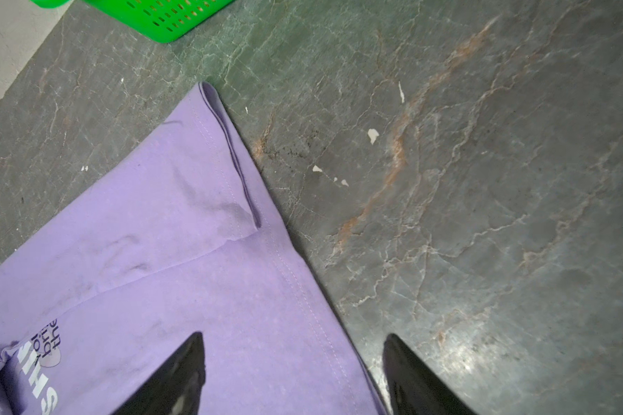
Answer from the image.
Which vertical edge of the picture, right or left, is nearest to the basket near (161, 19)? Answer: Left
Seen through the back of a slide of this image, which side holds the basket near (161, 19), right or left? Answer: Right
